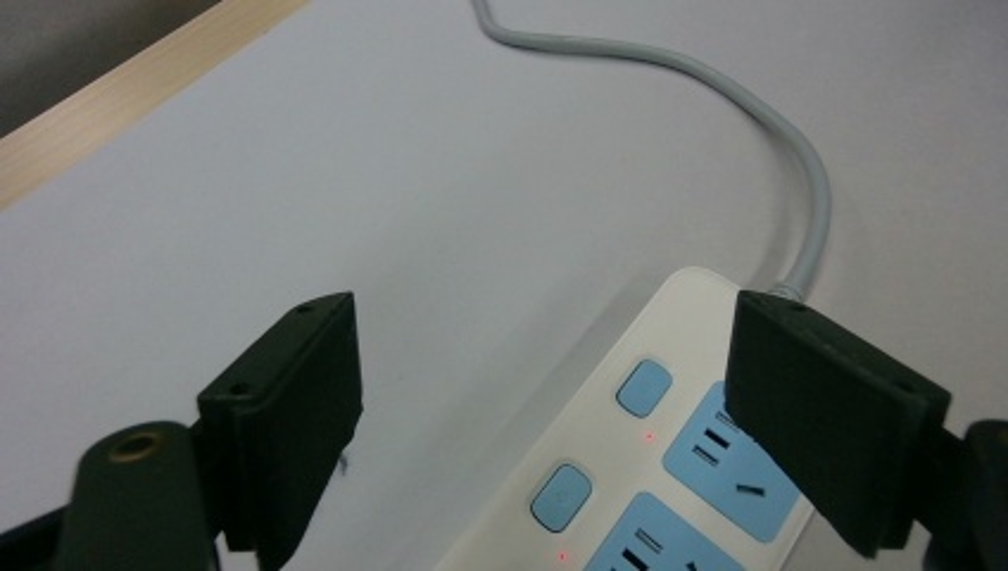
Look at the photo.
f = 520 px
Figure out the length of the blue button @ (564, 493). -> Approx. 1.8 cm
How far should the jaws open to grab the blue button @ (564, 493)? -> Approx. 1.1 cm
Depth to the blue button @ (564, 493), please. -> Approx. 15.0 cm
